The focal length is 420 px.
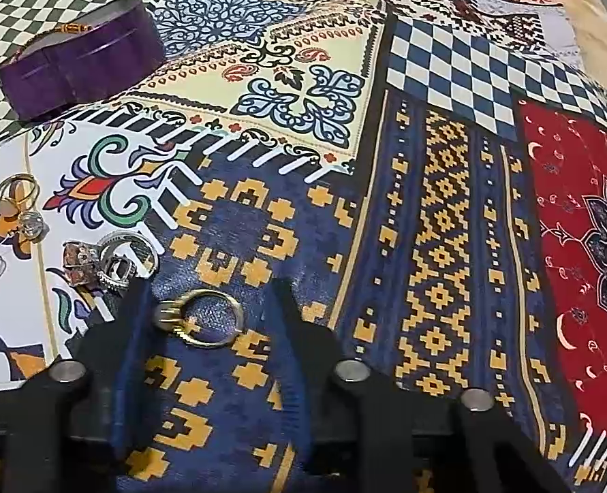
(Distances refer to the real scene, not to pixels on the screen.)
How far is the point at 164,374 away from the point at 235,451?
2.9 centimetres

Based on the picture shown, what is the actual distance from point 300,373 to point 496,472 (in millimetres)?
45

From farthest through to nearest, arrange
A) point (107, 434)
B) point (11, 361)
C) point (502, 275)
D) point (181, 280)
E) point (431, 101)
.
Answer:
1. point (431, 101)
2. point (502, 275)
3. point (181, 280)
4. point (11, 361)
5. point (107, 434)

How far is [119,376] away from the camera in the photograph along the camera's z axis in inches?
2.95

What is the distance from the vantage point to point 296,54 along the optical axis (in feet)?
0.647

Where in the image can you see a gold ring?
(206, 316)

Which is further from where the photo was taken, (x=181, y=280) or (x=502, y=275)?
(x=502, y=275)

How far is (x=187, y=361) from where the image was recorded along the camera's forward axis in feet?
0.347

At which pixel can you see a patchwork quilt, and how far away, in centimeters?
(441, 161), 18.5 centimeters

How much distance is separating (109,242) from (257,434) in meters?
0.078

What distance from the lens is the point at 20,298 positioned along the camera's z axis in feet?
0.354

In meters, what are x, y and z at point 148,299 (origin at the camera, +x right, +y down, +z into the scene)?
(-0.040, 0.015, 0.105)

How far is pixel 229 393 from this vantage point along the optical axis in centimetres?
10.1

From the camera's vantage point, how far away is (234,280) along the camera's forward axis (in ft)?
0.410

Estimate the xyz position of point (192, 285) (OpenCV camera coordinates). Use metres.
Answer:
(-0.033, 0.012, 0.122)

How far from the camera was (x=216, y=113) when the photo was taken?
167 mm

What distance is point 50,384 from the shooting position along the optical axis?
66 mm

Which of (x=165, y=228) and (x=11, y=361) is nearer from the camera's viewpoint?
(x=11, y=361)

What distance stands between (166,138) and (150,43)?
65 millimetres
